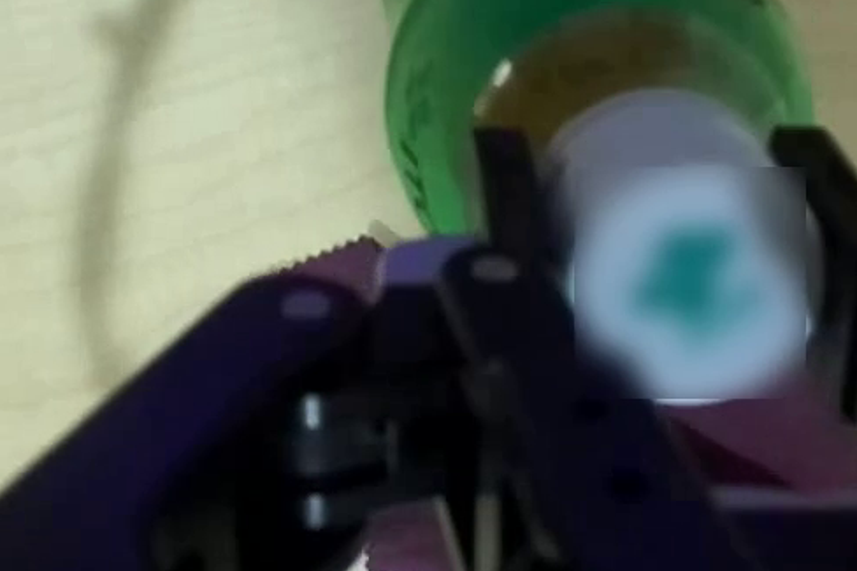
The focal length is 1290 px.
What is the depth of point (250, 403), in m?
0.104
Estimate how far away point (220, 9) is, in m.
0.363
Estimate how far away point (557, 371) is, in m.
0.102
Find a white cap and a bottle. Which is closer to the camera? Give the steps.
White cap: at (671, 192), depth ≈ 14.0 cm
Bottle: at (594, 34), depth ≈ 17.6 cm
Comparison: 14.0 < 17.6
Answer: white cap
